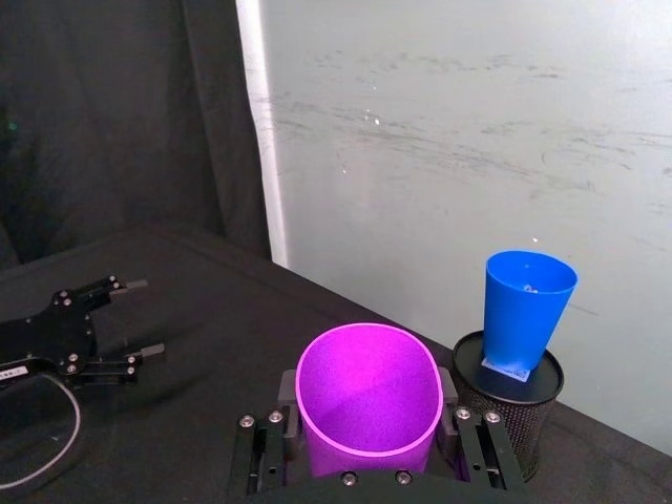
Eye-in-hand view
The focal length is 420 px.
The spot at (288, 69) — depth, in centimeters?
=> 89.3
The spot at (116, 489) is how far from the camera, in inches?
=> 13.5
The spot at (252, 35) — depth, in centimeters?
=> 90.1
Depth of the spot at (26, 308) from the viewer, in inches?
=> 22.9
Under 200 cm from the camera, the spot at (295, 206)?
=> Yes
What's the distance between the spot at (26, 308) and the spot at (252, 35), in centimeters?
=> 69.1
